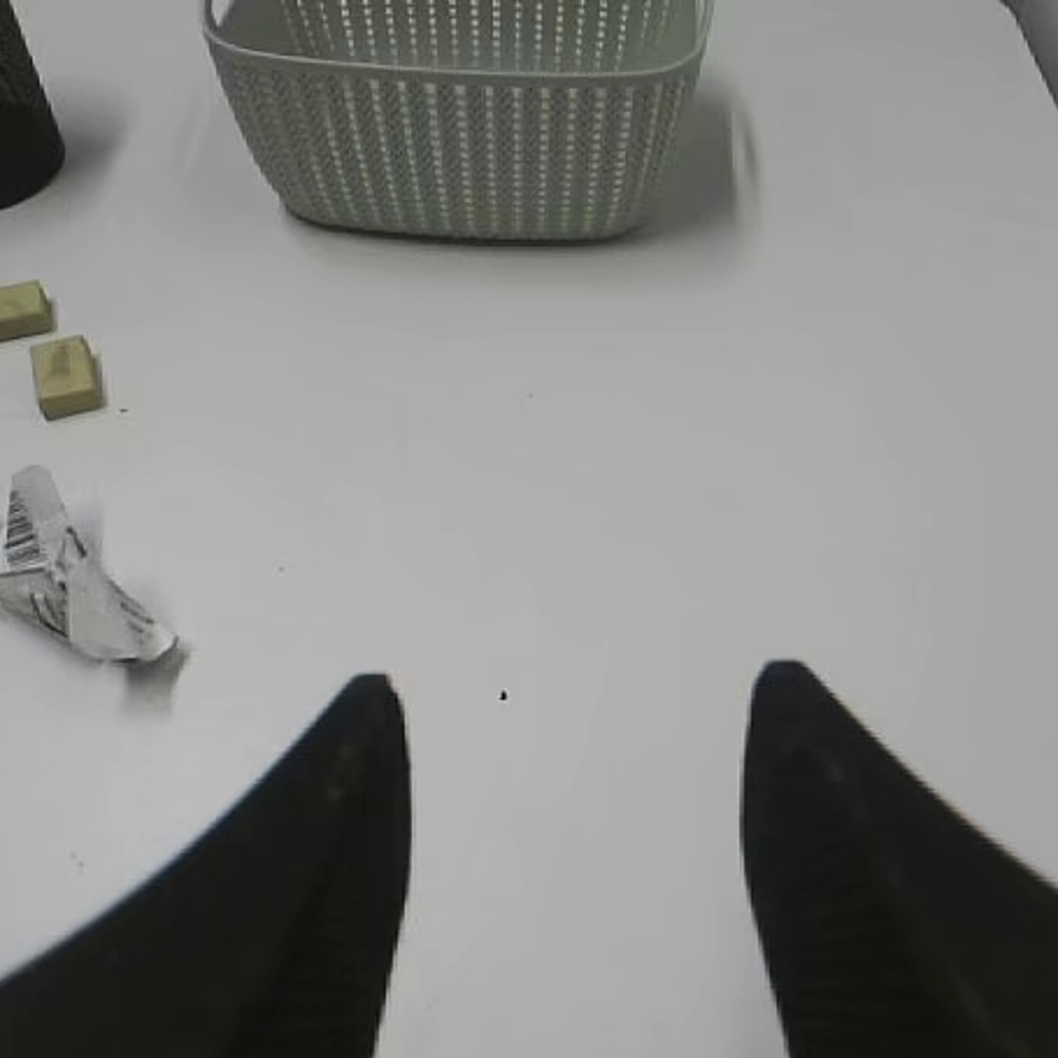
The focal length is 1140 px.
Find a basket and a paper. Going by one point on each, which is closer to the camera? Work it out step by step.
Basket: at (419, 117), depth ≈ 45.1 cm
Paper: at (54, 587), depth ≈ 37.6 cm
Depths: 37.6 < 45.1
Answer: paper
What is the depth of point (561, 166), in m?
0.47
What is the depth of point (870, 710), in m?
0.37
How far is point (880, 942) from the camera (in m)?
0.08
